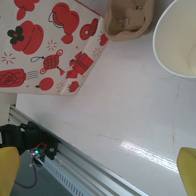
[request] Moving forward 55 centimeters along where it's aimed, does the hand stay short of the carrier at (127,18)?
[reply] no
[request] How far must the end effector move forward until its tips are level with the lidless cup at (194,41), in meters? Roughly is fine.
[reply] 0.18 meters
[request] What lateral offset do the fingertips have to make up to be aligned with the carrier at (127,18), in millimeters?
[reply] 63 millimeters right
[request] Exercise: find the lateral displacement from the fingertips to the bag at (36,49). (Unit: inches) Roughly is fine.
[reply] 4 inches left
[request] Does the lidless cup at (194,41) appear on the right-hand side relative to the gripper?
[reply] yes
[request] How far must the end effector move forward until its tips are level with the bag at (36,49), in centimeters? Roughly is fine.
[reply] 22 centimeters
